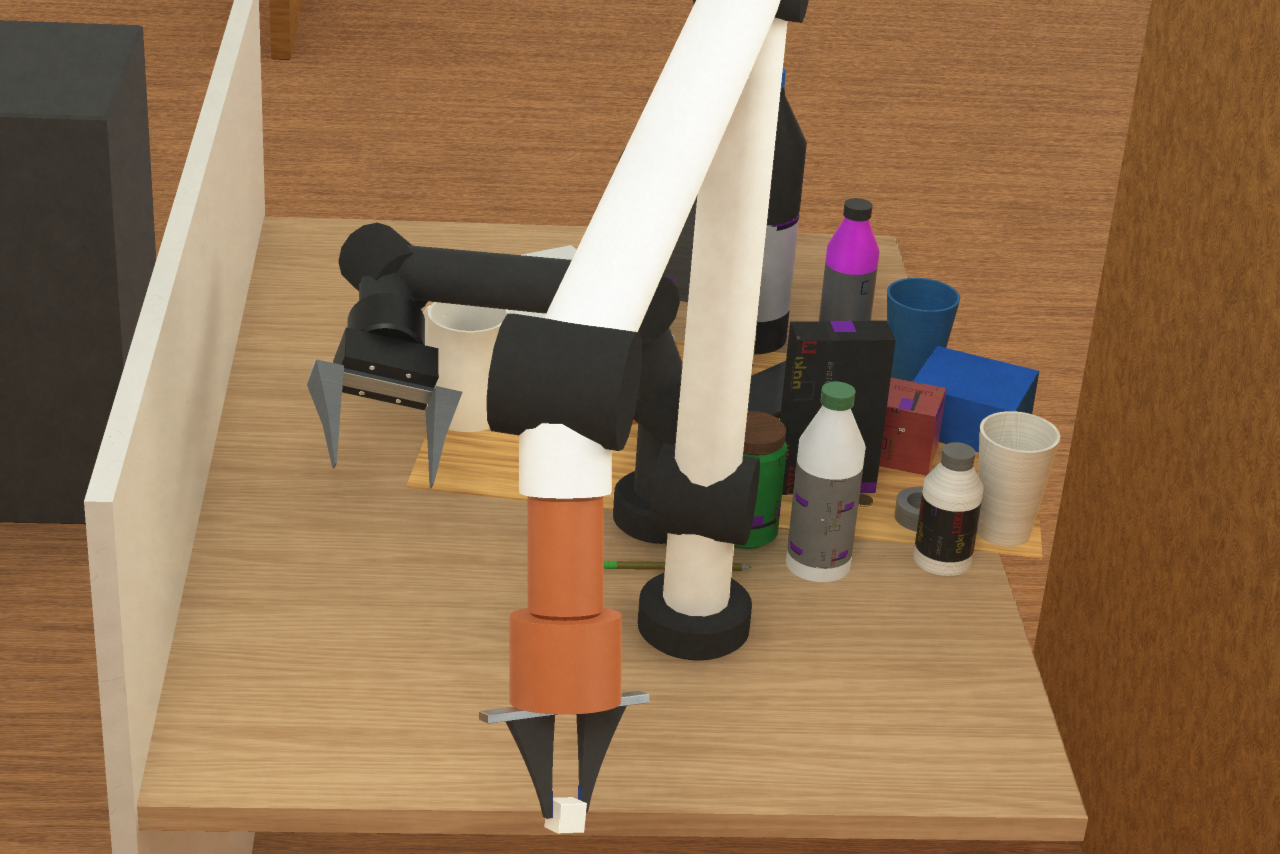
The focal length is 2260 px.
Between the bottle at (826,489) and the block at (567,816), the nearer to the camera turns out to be the block.
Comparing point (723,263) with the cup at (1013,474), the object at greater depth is the cup at (1013,474).
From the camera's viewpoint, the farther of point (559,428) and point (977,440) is point (977,440).
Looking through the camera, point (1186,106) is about 8.1 feet away.
